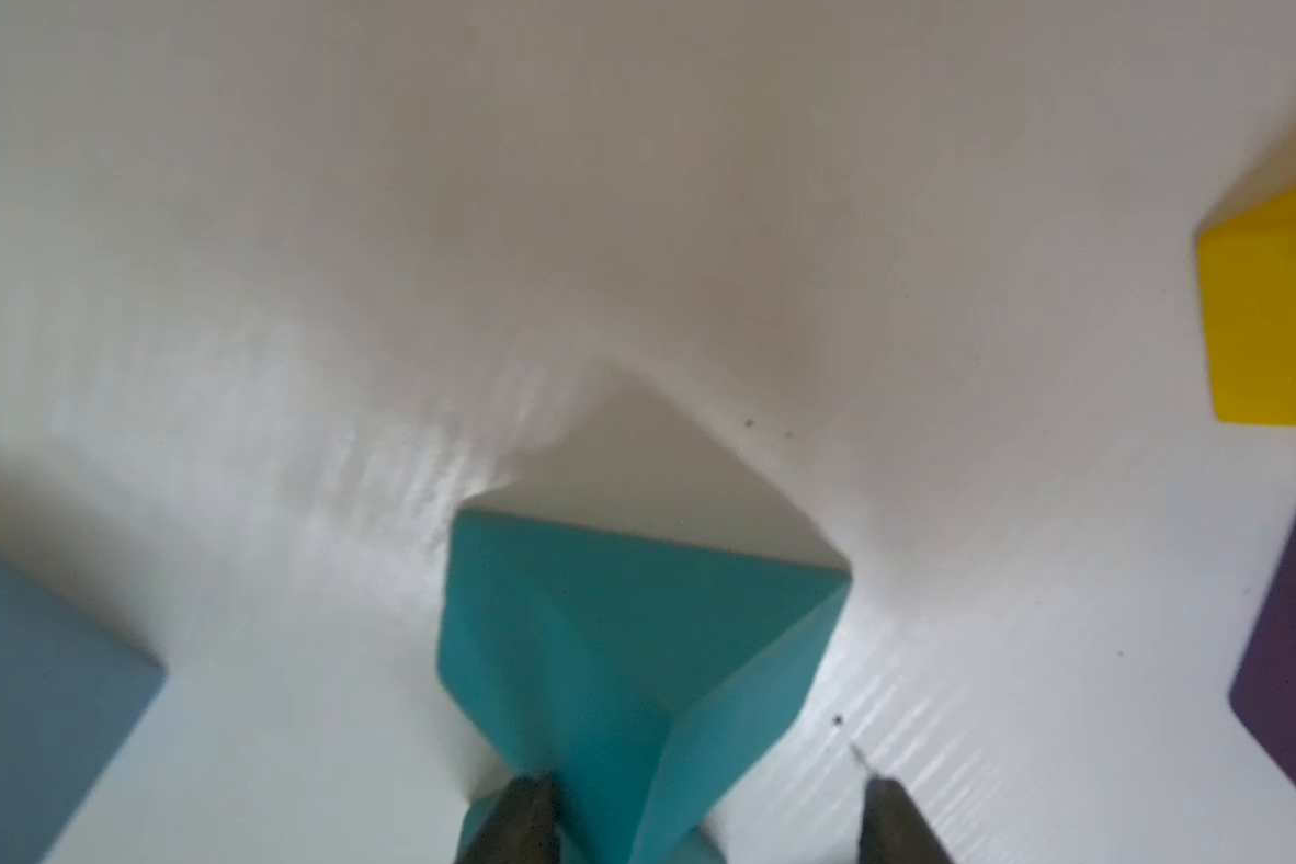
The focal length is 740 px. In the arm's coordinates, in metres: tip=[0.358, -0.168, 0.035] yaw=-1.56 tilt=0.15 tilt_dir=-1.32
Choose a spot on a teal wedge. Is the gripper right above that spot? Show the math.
Teal wedge: at (623, 635)
Spot straight below the gripper: (707, 816)
Offset right in the picture: about -0.010 m
Offset up in the picture: about 0.025 m
Picture right, in the arm's axes = (cos(yaw), sin(yaw)) = (cos(-1.56), sin(-1.56)) = (0.011, -1.000)
Picture up, in the arm's axes = (-sin(yaw), cos(yaw)) = (1.000, 0.011)
Move = offset right * picture right + offset up * picture up = -0.010 * (0.011, -1.000) + 0.025 * (1.000, 0.011) = (0.025, 0.010) m
New position = tip + move = (0.358, -0.168) + (0.025, 0.010) = (0.383, -0.158) m
Distance to move = sqrt(0.025^2 + 0.010^2) = 0.027 m
Lined up (within 0.02 m)? 0.027 >= 0.02, so no
